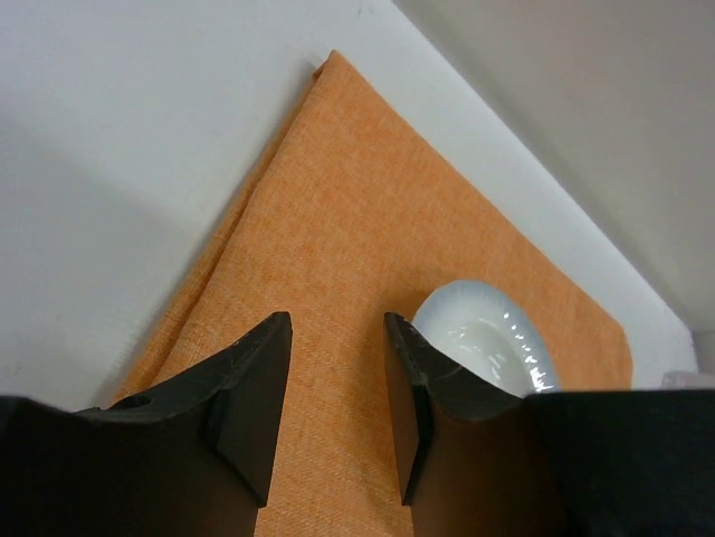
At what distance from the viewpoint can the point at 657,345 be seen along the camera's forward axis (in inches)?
25.53

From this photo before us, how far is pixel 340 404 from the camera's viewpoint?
261mm

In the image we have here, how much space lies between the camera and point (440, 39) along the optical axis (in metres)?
0.502

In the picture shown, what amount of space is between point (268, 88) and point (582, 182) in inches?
19.60

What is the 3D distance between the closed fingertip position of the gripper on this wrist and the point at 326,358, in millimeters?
120

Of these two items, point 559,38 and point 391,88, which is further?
point 559,38

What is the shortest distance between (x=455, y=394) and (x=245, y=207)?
204 millimetres

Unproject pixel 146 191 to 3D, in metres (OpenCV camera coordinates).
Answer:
(-0.114, -0.044, 0.231)

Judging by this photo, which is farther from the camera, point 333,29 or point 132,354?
point 333,29

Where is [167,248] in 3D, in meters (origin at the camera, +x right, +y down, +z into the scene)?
(-0.101, -0.014, 0.228)

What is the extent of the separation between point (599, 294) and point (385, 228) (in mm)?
375

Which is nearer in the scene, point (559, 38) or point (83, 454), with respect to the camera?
point (83, 454)

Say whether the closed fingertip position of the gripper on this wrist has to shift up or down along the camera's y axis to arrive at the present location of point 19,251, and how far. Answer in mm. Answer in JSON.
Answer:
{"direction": "up", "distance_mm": 26}

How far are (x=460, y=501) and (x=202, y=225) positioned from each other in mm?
218

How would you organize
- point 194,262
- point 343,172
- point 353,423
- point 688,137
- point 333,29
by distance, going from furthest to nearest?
point 688,137
point 333,29
point 343,172
point 353,423
point 194,262

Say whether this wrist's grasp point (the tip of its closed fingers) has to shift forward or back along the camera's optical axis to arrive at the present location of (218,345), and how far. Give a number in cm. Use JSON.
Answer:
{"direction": "forward", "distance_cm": 6.2}

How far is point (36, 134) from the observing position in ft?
0.676

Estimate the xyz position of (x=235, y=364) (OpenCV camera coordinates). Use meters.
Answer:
(-0.028, 0.020, 0.098)

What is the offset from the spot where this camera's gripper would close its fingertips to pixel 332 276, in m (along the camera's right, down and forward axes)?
(-0.012, -0.015, 0.133)

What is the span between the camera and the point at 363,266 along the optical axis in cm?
30.4

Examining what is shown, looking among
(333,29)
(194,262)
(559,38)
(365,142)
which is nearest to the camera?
(194,262)

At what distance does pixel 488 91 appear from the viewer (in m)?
0.541

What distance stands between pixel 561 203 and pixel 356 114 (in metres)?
0.366

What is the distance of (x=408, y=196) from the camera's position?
0.353m

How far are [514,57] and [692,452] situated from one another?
0.569m

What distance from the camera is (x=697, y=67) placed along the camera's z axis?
46.7 cm

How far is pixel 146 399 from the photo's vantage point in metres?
0.076
